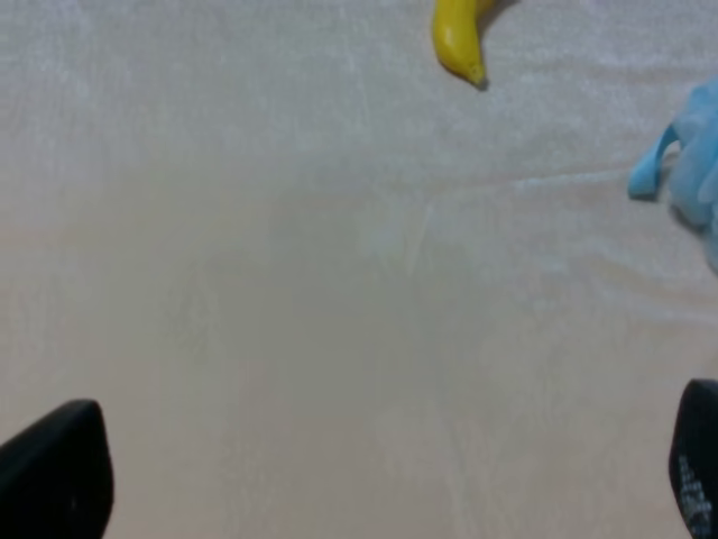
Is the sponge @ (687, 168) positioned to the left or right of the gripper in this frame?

Right, that's it.

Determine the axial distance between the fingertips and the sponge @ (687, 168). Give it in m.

0.328 m in the pointing direction.

